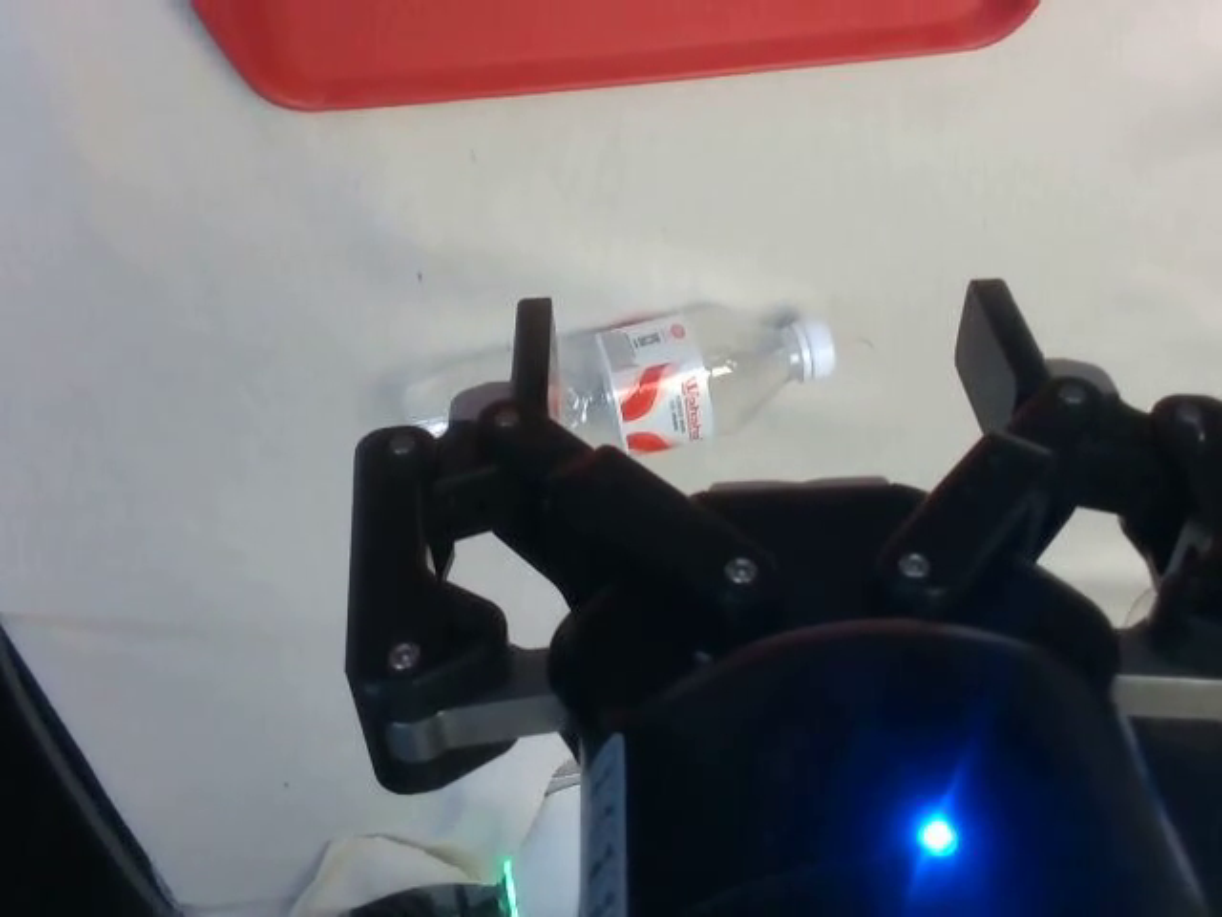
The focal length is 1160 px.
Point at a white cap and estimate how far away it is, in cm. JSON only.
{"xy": [812, 335], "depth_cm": 60.5}
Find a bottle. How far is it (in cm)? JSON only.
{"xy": [673, 381], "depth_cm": 58.2}
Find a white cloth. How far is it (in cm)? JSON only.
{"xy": [231, 266], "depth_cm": 55.7}
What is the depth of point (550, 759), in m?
0.885
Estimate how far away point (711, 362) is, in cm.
58.6
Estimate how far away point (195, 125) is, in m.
0.507
